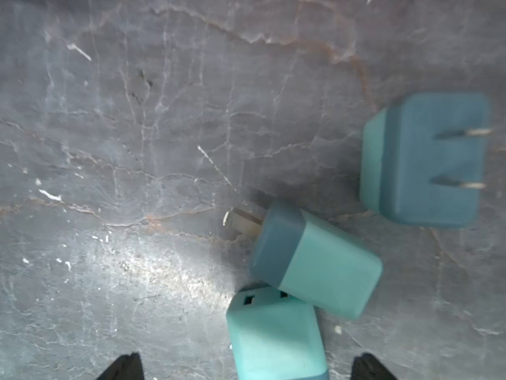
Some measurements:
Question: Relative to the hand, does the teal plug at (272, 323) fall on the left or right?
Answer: Should be right.

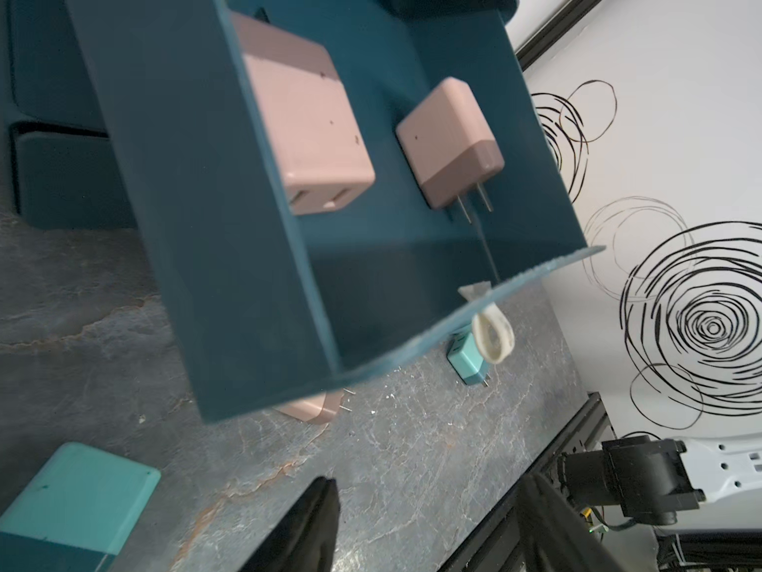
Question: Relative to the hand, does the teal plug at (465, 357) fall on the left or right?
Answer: Should be right.

